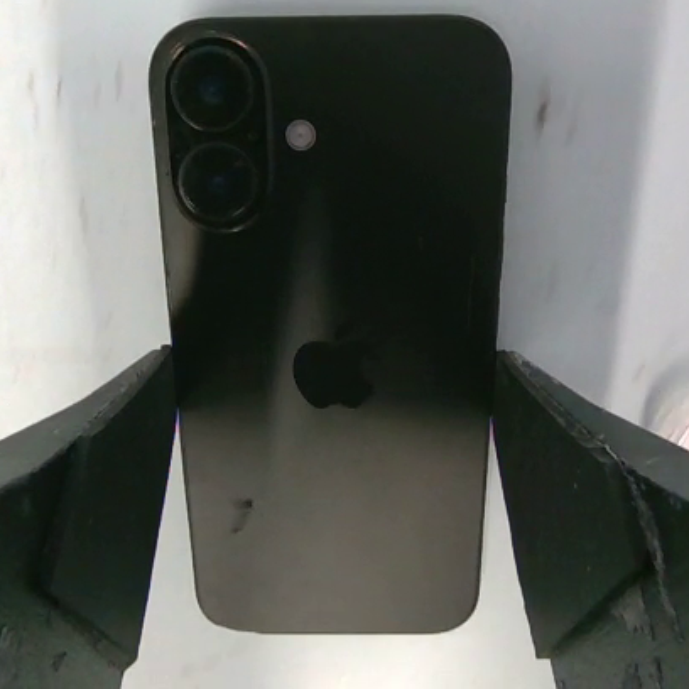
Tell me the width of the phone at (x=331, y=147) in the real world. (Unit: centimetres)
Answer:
6.9
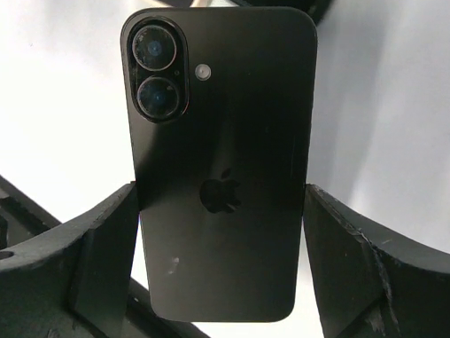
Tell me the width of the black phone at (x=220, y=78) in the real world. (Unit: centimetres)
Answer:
7.0
